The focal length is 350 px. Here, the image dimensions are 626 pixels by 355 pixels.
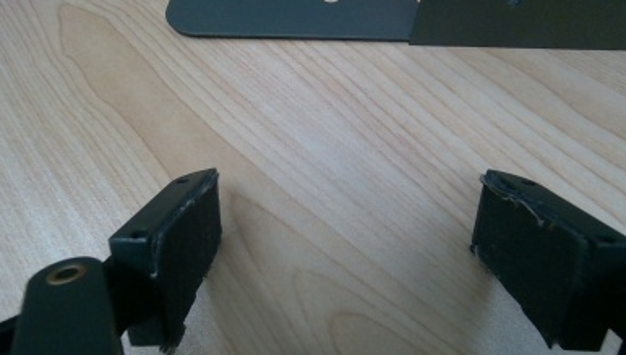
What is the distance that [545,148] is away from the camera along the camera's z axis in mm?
118

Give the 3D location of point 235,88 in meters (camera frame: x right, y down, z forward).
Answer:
(-0.029, -0.033, 0.131)

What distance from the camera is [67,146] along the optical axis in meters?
0.120

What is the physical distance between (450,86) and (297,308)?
0.313 feet

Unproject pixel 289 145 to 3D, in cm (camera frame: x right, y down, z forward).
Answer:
(-0.8, -1.1, 11.9)

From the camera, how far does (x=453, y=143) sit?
0.119 metres

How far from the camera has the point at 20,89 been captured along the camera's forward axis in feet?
0.432

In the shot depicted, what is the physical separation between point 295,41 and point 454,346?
0.393ft

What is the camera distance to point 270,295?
0.096 m

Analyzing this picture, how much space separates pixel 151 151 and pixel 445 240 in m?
0.098

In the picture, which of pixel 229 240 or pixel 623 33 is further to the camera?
pixel 623 33

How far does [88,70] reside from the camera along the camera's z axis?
0.136 meters

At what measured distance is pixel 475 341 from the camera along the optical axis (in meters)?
0.091

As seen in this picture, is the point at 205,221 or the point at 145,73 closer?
the point at 205,221

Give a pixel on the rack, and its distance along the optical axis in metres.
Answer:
(294, 13), 0.148 metres

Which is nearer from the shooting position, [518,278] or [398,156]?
[518,278]

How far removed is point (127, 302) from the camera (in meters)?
0.060

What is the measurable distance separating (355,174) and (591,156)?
0.079 meters
